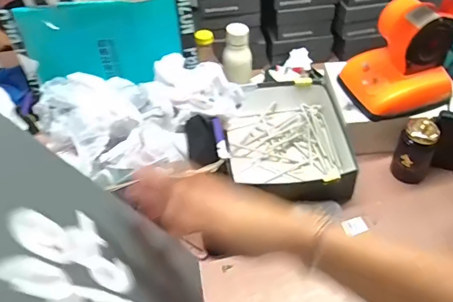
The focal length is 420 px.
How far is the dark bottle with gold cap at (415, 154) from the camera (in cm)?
89.2
